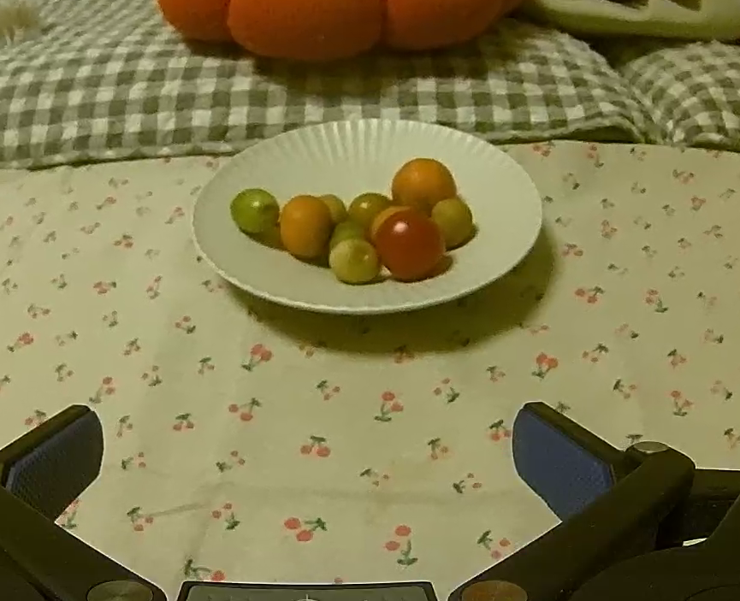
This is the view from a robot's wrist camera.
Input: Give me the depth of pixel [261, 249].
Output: roughly 382 mm
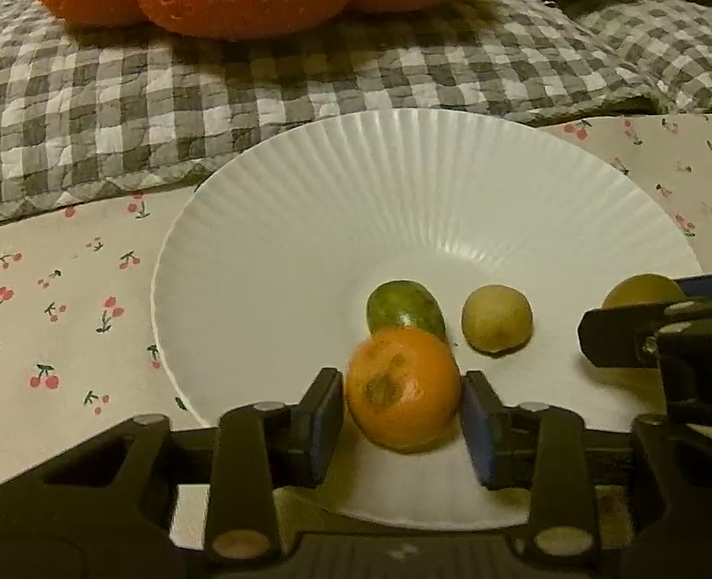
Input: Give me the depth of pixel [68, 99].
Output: roughly 273 mm
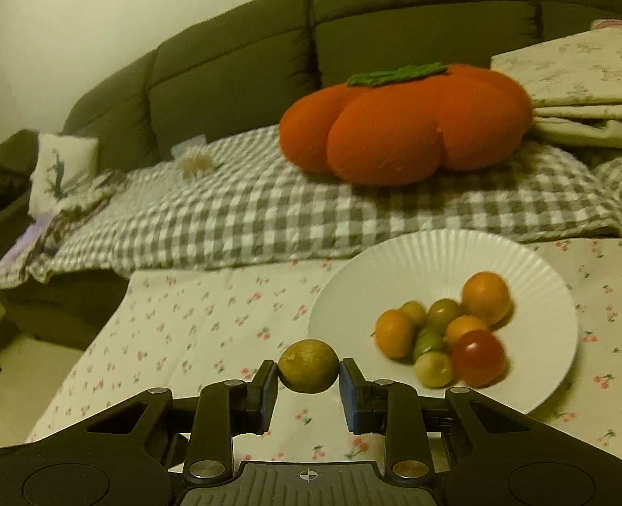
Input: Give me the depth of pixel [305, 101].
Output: roughly 461 mm
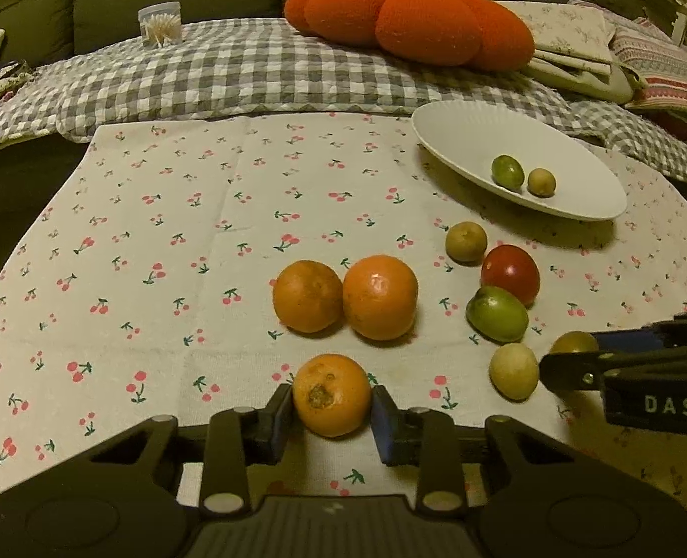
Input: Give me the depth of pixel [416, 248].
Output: roughly 242 mm
